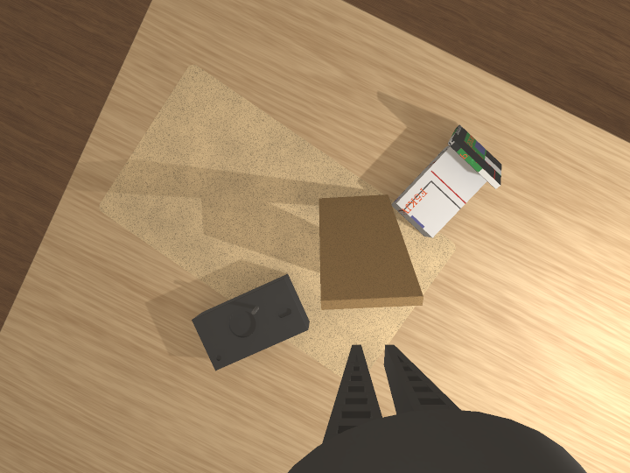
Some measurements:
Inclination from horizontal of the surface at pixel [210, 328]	0 degrees
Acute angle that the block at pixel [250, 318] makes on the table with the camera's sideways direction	24 degrees
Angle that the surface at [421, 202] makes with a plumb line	90 degrees
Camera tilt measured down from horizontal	87 degrees
